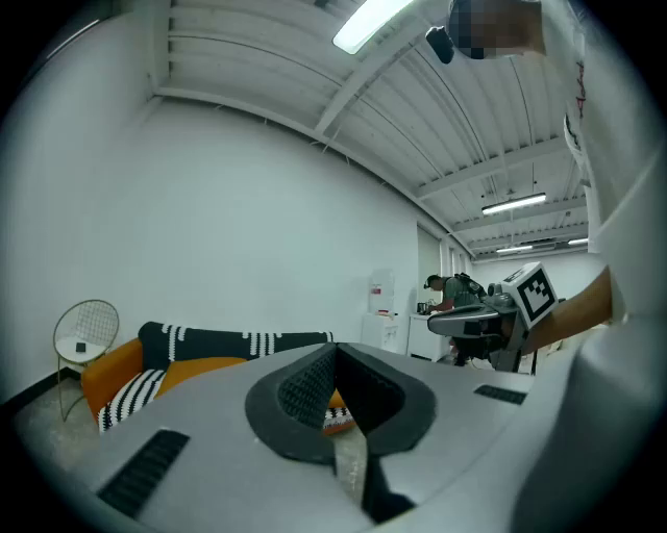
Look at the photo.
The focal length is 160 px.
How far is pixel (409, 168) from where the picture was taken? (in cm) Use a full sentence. In camera coordinates, pixel (409, 168) has a depth of 193.3 centimeters.
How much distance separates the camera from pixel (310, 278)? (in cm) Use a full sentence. The camera is separated from pixel (310, 278) by 137.9 centimeters.
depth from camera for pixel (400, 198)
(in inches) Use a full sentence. Pixel (400, 198) has a depth from the camera of 94.5 inches.
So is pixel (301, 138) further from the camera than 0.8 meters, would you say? Yes.
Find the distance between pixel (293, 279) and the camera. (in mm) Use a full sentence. In camera coordinates, pixel (293, 279) has a depth of 1294 millimeters.
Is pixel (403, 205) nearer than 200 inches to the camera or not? Yes.
